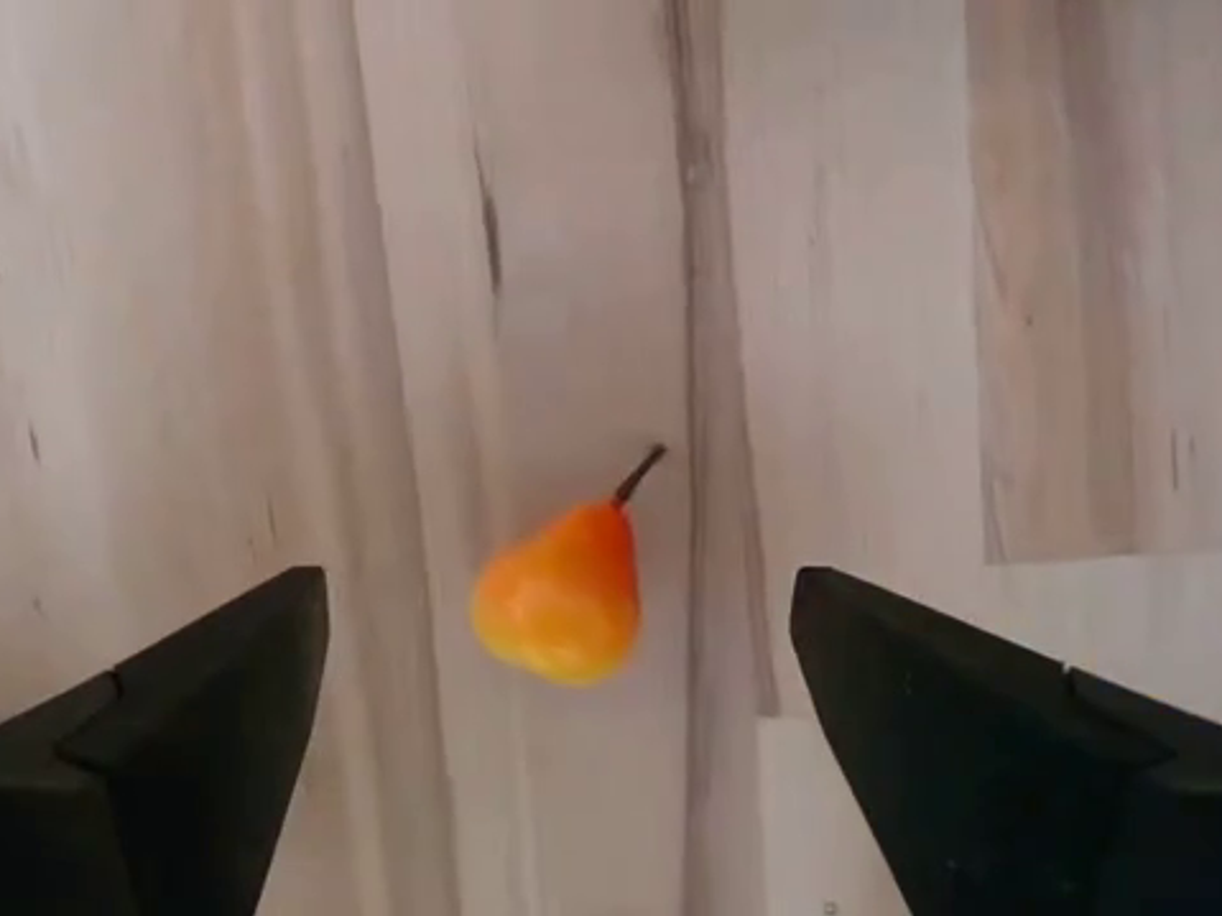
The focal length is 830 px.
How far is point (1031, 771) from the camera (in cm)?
6.6
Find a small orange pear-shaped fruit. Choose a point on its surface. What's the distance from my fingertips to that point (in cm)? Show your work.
Where the fingertips would meet: pixel (568, 611), depth ≈ 11.0 cm
Small orange pear-shaped fruit: pixel (554, 595), depth ≈ 14.9 cm
Forward = object depth − fingertip depth = 14.9 − 11.0 = 3.9 cm
Right of the fingertips ≈ 0.1 cm
Down from the fingertips ≈ 0.4 cm
Distance = √(forward² + right² + down²) = √(3.9² + 0.1² + 0.4²) = 3.9 cm
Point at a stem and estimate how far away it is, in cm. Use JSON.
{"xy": [656, 450], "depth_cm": 16.4}
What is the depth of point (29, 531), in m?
0.18
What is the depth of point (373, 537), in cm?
17.4
